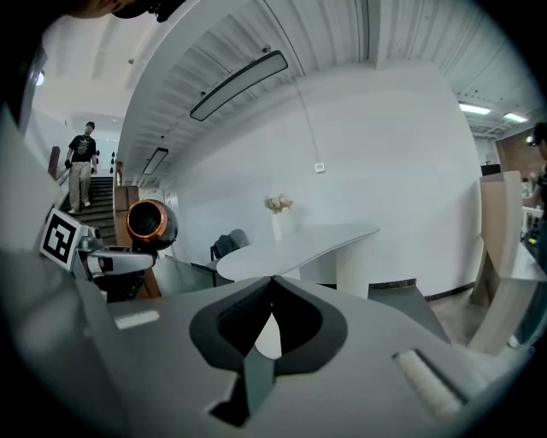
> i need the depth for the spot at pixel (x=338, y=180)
About 4 ft from the camera.
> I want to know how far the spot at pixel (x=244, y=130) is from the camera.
The camera is 5 ft from the spot at pixel (x=244, y=130).
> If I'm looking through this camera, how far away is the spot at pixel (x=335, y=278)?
Roughly 4 ft from the viewpoint.
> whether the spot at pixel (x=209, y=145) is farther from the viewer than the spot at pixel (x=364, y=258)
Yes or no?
Yes
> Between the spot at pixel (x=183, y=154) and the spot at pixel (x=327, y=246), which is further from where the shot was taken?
The more distant is the spot at pixel (x=183, y=154).
